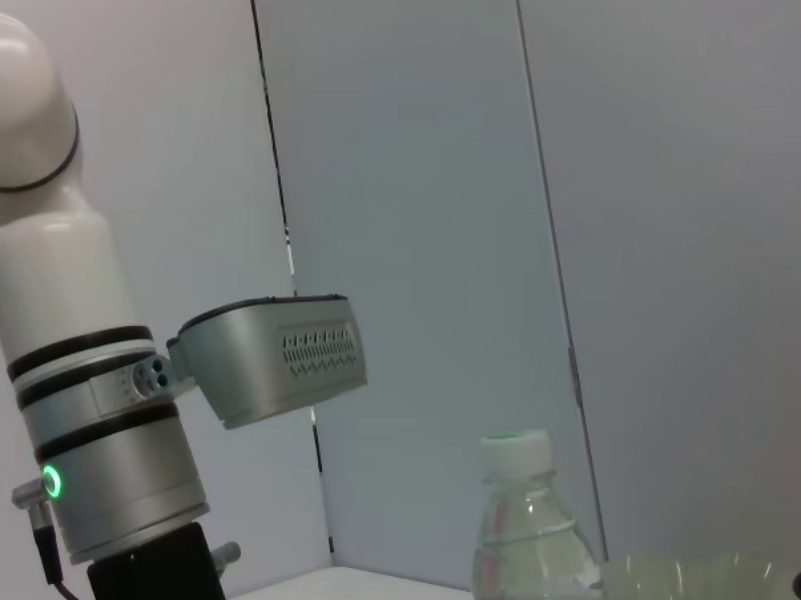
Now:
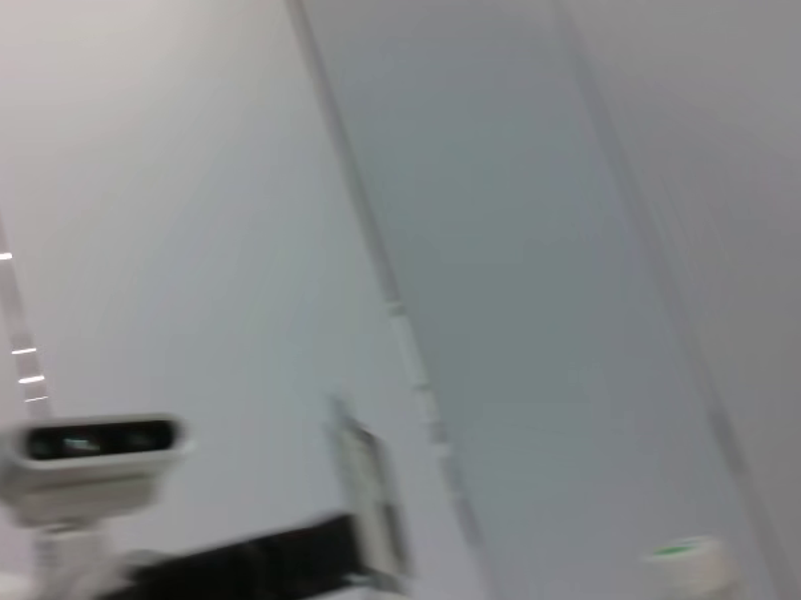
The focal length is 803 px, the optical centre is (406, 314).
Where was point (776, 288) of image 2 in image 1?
[640, 239]
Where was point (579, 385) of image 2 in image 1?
[445, 313]
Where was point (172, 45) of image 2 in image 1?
out of view
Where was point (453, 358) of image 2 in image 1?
[326, 275]
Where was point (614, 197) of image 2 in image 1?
[509, 133]
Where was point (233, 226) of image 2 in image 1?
[116, 98]
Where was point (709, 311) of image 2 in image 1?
[577, 255]
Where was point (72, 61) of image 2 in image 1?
out of view
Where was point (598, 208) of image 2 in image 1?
[492, 141]
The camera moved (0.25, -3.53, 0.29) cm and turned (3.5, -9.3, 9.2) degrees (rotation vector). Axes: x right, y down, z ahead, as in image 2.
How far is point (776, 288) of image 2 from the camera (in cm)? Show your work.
Match in image 1: (640, 239)
Lens distortion: small
Without the rotation = (640, 239) rotated by (-3.5, 9.3, -9.2) degrees = (775, 236)
Disparity in y = 236 - 288 = -52 px
Pixels from centre = 236 - 314 = -78 px
Depth = (focal length · move down - pixels from centre · move ahead) / disparity = (803 · (-3.53) - (-78) · 0.29) / (-52) = (-2834.59 - (-22.62)) / (-52) = -2811.97 / (-52) = 54.1 cm
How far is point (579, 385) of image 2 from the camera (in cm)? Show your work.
Match in image 1: (445, 313)
Lens distortion: small
Without the rotation = (445, 313) rotated by (-3.5, 9.3, -9.2) degrees = (581, 346)
Disparity in y = 346 - 385 = -39 px
Pixels from centre = 346 - 314 = 32 px
Depth = (focal length · move down - pixels from centre · move ahead) / disparity = (803 · (-3.53) - 32 · 0.29) / (-39) = (-2834.59 - 9.28) / (-39) = -2843.87 / (-39) = 72.9 cm
